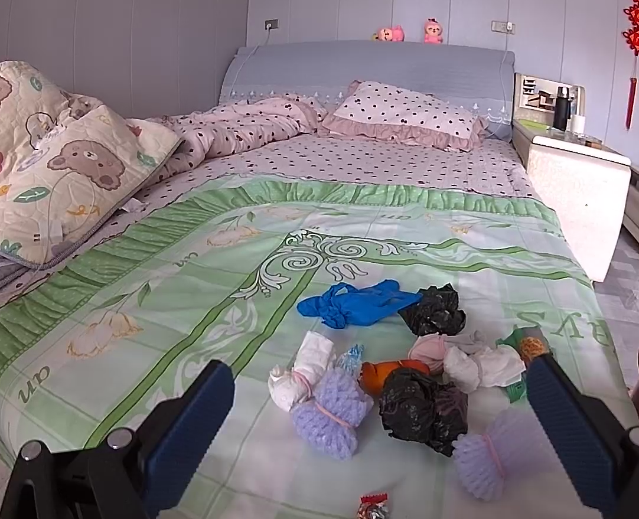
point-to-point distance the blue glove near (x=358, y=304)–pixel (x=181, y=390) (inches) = 9
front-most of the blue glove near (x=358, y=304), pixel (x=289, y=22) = blue glove near (x=358, y=304)
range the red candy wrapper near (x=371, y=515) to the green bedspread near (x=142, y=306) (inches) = 16
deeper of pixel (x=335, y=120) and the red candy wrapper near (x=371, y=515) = pixel (x=335, y=120)
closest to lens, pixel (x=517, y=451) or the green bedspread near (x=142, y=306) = pixel (x=517, y=451)
